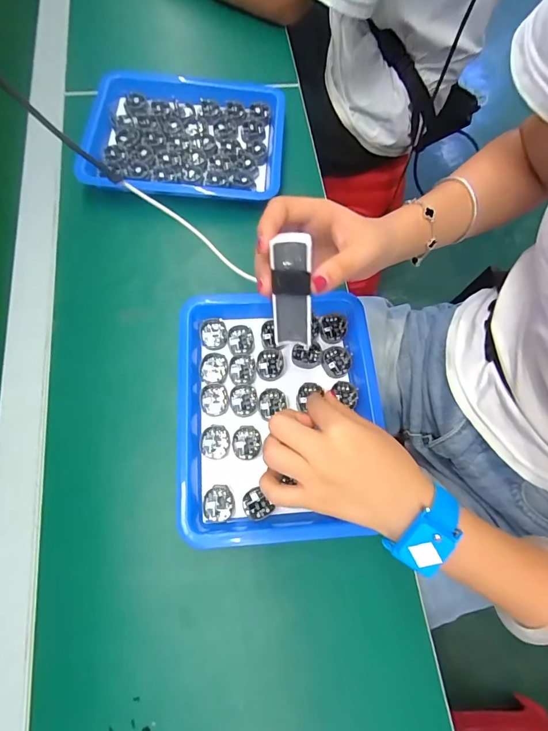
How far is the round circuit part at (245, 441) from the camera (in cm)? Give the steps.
Edges: (246, 426), (246, 460)
Physical span ≈ 3.0 cm
Apparent span = 460 − 426 = 34 px
Focal length ≈ 390 px
Distance from the camera = focal length × physical span ÷ apparent span = 390 × 3.0 ÷ 34 = 34.4 cm
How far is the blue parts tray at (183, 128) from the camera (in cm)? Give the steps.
Edges: (85, 128), (283, 148)
Physical span ≈ 23.1 cm
Apparent span = √((283 − 85)² + (148 − 128)²) = 199 px
Distance from the camera = focal length × physical span ÷ apparent span = 390 × 23.1 ÷ 199 = 45.3 cm
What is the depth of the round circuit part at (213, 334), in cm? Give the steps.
Edges: (214, 318), (214, 350)
Physical span ≈ 3.0 cm
Apparent span = 350 − 318 = 32 px
Distance from the camera = focal length × physical span ÷ apparent span = 390 × 3.0 ÷ 32 = 36.6 cm
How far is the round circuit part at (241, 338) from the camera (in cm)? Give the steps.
Edges: (240, 324), (240, 354)
Physical span ≈ 2.8 cm
Apparent span = 354 − 324 = 30 px
Distance from the camera = focal length × physical span ÷ apparent span = 390 × 2.8 ÷ 30 = 36.4 cm
